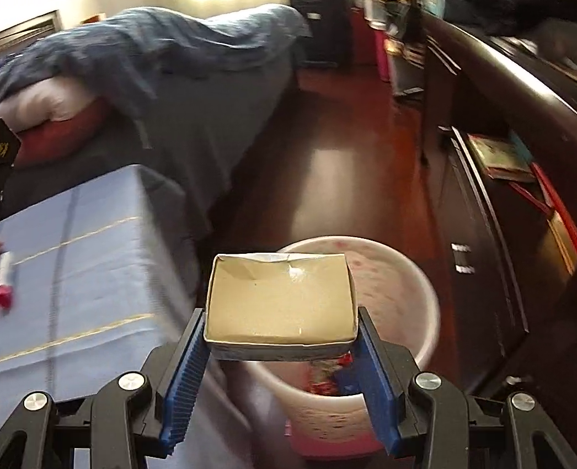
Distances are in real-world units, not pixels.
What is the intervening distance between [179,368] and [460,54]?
0.822 m

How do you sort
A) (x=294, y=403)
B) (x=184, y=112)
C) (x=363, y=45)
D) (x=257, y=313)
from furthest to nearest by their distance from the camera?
(x=363, y=45) > (x=184, y=112) > (x=294, y=403) > (x=257, y=313)

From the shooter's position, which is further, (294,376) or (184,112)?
(184,112)

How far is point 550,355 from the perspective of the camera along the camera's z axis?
0.283 meters

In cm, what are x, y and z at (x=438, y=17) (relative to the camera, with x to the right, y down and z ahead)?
(43.3, -61.0, 74.5)

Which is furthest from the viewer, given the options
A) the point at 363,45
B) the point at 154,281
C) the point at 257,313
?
the point at 363,45

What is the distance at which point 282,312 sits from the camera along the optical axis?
11.5cm

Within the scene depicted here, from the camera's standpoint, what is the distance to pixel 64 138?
49.9 centimetres

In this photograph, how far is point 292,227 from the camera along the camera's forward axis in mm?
1131

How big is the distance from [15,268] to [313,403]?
400 millimetres

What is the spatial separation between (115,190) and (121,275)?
0.187 meters

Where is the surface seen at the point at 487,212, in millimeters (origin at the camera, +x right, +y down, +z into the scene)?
(370, -39, 550)

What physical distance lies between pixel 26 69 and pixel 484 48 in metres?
0.883

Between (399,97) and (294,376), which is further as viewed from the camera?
(399,97)

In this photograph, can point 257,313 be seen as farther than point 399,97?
No

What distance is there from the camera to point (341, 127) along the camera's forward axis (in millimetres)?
1657

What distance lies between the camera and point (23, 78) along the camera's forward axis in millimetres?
469

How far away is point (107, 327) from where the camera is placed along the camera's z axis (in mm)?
261

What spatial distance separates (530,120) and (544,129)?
1.65 inches

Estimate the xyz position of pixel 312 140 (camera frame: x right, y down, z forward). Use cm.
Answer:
(11.7, -44.8, 157.9)

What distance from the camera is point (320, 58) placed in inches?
93.82

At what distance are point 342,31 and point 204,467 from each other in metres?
2.737

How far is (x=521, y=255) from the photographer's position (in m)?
0.449
